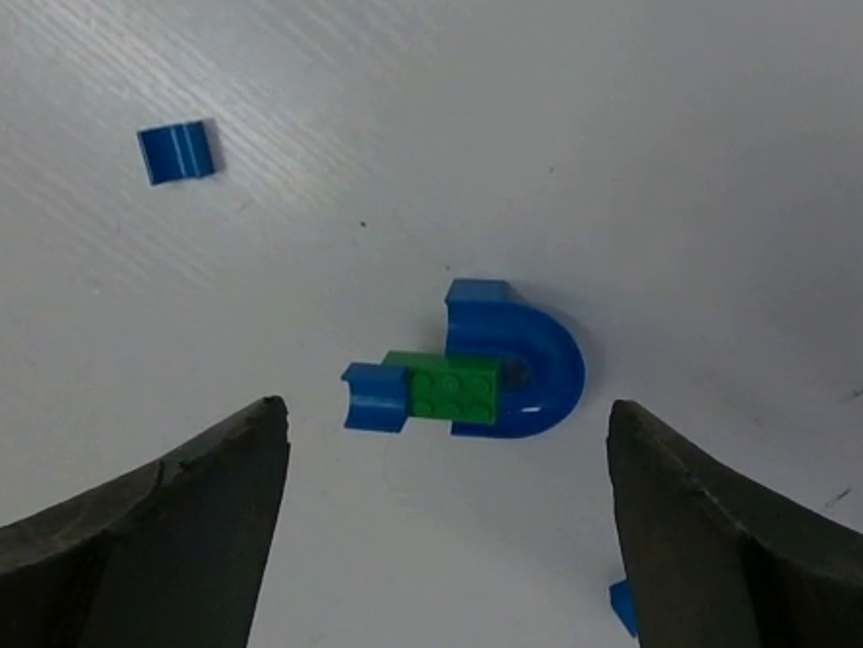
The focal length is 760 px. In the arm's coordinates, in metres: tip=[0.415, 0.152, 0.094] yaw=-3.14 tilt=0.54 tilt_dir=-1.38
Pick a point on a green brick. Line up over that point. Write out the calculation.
Green brick: pixel (452, 388)
Spot straight below the gripper: (482, 308)
Error right in the image ≈ -0.006 m
Error up in the image ≈ -0.017 m
Image right, in the arm's axes = (cos(yaw), sin(yaw)) = (cos(-3.14), sin(-3.14)) = (-1.000, -0.002)
Image up, in the arm's axes = (-sin(yaw), cos(yaw)) = (0.002, -1.000)
Move = error right × image right + error up × image up = -0.006 × (-1.000, -0.002) + (-0.017) × (0.002, -1.000) = (0.006, 0.017) m
New position = tip + move = (0.415, 0.152) + (0.006, 0.017) = (0.421, 0.169) m
Distance to move = √(0.006² + 0.017²) = 0.018 m
Already lined up (within 0.02 m)? 0.018 < 0.02, so yes
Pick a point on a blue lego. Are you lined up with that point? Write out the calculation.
Blue lego: pixel (173, 150)
Spot straight below the gripper: (482, 308)
Error right in the image ≈ -0.090 m
Error up in the image ≈ 0.041 m
Image right, in the arm's axes = (cos(yaw), sin(yaw)) = (cos(-3.14), sin(-3.14)) = (-1.000, -0.002)
Image up, in the arm's axes = (-sin(yaw), cos(yaw)) = (0.002, -1.000)
Move = error right × image right + error up × image up = -0.090 × (-1.000, -0.002) + 0.041 × (0.002, -1.000) = (0.090, -0.041) m
New position = tip + move = (0.415, 0.152) + (0.090, -0.041) = (0.505, 0.111) m
Distance to move = √(0.090² + (-0.041)²) = 0.099 m
Lined up (within 0.02 m)? 0.099 ≥ 0.02, so no
